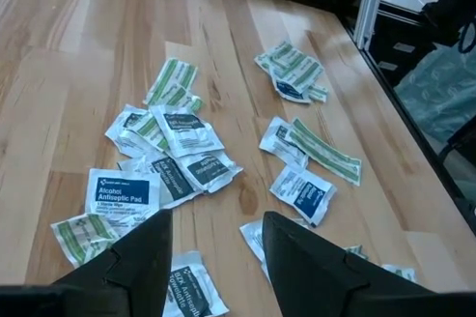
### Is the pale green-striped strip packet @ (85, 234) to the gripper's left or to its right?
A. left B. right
A. left

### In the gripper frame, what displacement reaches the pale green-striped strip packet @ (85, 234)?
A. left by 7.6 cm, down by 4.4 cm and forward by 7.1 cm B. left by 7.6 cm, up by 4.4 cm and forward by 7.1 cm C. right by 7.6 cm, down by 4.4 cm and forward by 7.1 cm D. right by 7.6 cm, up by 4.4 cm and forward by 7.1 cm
A. left by 7.6 cm, down by 4.4 cm and forward by 7.1 cm

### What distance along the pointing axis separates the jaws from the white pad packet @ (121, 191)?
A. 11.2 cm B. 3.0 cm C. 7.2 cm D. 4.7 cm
A. 11.2 cm

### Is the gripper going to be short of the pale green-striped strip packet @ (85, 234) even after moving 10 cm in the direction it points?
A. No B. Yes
A. No

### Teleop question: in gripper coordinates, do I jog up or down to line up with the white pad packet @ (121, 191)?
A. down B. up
A. down

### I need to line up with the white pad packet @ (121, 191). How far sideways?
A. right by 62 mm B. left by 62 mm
B. left by 62 mm

